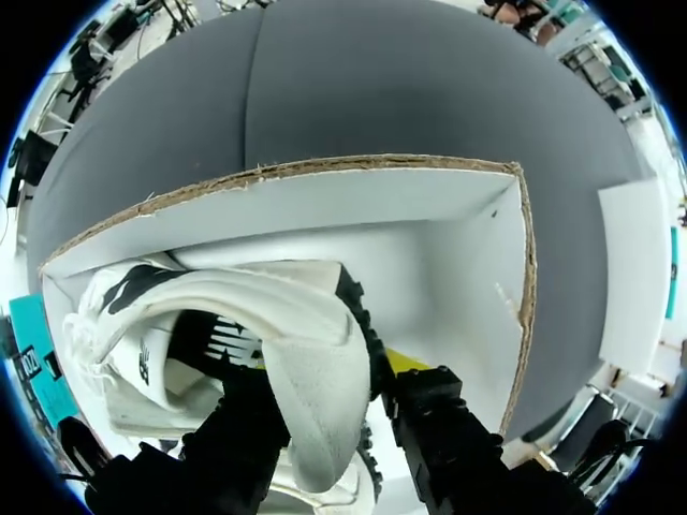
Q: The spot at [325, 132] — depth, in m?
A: 0.153
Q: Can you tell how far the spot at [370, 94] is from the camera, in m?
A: 0.151
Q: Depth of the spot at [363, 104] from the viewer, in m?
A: 0.152
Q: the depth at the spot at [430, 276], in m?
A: 0.147
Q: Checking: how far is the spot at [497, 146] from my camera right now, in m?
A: 0.157
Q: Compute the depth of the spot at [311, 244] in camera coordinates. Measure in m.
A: 0.150
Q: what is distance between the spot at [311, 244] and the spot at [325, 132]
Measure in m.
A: 0.088
